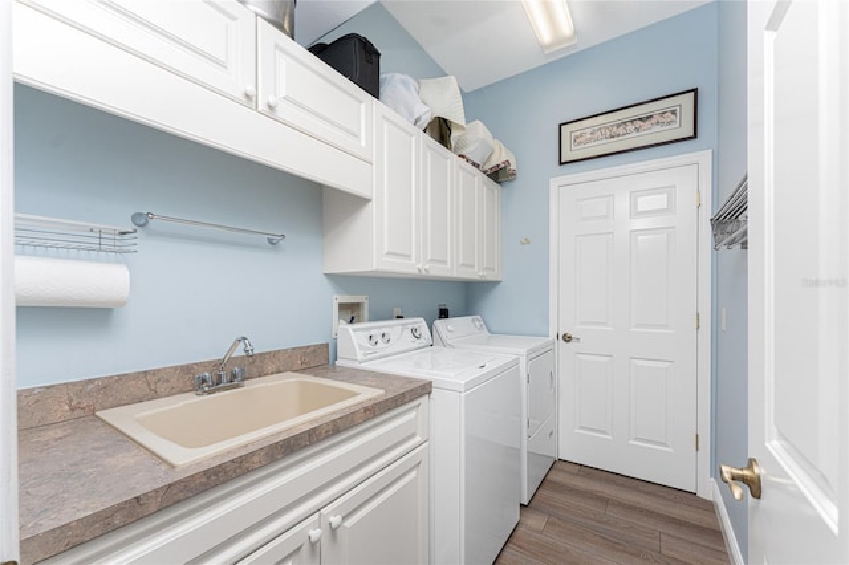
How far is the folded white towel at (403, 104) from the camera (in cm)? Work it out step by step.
Edge pixels: (380, 77), (432, 115)
Actual size ≈ 34.7 cm
Size in pixels = √((432 - 380)² + (115 - 77)²) = 64 px
Focal length ≈ 350 px
Distance = focal length × actual size / size in pixels = 350 × 34.7 / 64 = 189.8 cm
